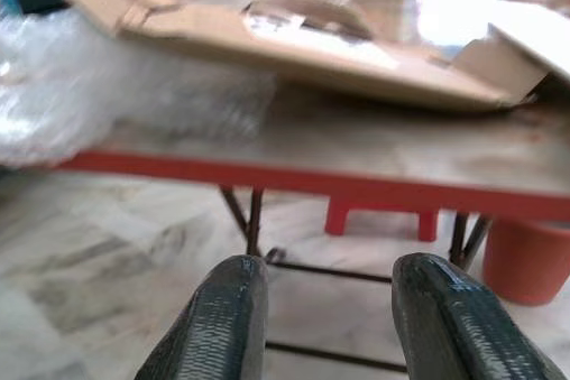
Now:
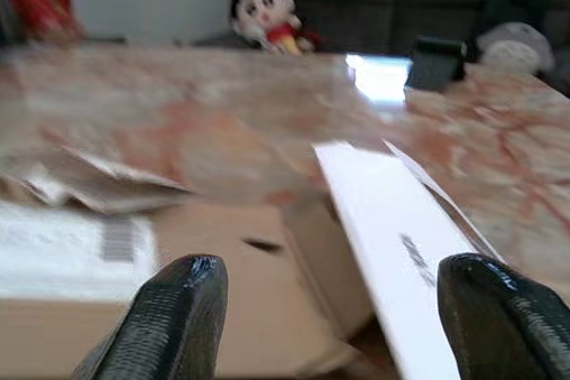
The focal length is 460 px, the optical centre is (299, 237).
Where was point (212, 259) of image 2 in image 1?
on the gripper
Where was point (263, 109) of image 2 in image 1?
[383, 1]
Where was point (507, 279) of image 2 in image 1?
on the gripper
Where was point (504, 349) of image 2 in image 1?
on the gripper
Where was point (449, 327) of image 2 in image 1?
on the gripper
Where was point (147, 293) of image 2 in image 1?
on the gripper
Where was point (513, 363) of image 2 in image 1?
on the gripper
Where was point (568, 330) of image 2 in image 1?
on the gripper
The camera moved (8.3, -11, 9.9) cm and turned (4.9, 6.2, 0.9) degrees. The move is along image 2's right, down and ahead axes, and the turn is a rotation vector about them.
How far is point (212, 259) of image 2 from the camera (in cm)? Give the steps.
Match in image 1: it moves with the camera, so can't triangulate
Depth by eye ≈ 9.8 cm
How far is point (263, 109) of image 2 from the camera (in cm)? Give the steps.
Match in image 1: (383, 1)
Lens distortion: small
With the camera's turn undone = (383, 1) rotated by (-4.9, -6.2, -0.9) degrees = (327, 51)
Parallax in x = 327 - 263 = 64 px
Pixels from centre = 327 - 299 = 28 px
Depth = (focal length × move right - pixels from centre × move ahead) / parallax = (460 × 8.3 - 28 × 9.9) / 64 = (3818 - 277.2) / 64 = 3540.8 / 64 = 55.3 cm
